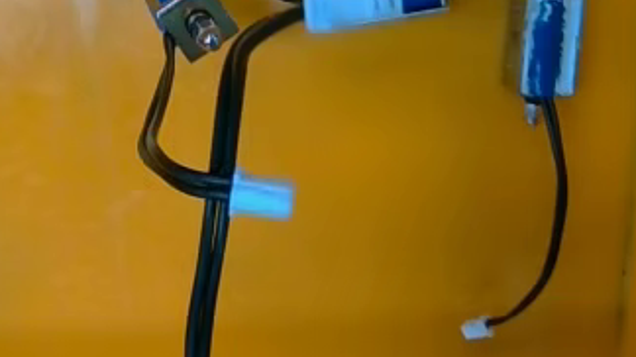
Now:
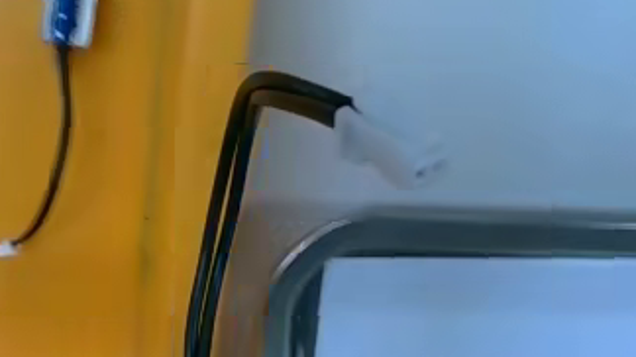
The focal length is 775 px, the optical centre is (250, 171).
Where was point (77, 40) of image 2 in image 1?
[562, 89]
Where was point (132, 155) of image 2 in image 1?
[609, 206]
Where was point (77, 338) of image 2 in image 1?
out of view
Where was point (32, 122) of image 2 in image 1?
[489, 185]
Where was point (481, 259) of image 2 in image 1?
out of view
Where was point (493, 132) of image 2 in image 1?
out of view
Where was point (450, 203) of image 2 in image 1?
out of view
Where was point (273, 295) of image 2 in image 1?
out of view
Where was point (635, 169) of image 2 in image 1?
out of view
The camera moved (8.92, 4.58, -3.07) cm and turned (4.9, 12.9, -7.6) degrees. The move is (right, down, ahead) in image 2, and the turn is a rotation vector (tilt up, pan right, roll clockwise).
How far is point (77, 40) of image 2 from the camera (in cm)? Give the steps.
Match in image 1: (562, 89)
Lens distortion: small
With the camera's turn undone = (562, 89) rotated by (-4.9, -12.9, 7.6) degrees = (376, 187)
Parallax in x = 376 − 77 = 299 px
Pixels from centre = 376 − 250 = 126 px
Depth = (focal length × move right − pixels from centre × move ahead) ÷ parallax = (775 × 8.92 − 126 × (-3.07)) ÷ 299 = (6913 − (-386.82)) ÷ 299 = 7299.82 ÷ 299 = 24.4 cm
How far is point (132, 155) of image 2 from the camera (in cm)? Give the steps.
Match in image 1: (609, 206)
Lens distortion: small
With the camera's turn undone = (609, 206) rotated by (-4.9, -12.9, 7.6) degrees = (405, 301)
Parallax in x = 405 − 132 = 273 px
Pixels from centre = 405 − 250 = 155 px
Depth = (focal length × move right − pixels from centre × move ahead) ÷ parallax = (775 × 8.92 − 155 × (-3.07)) ÷ 273 = (6913 − (-475.85)) ÷ 273 = 7388.85 ÷ 273 = 27.1 cm
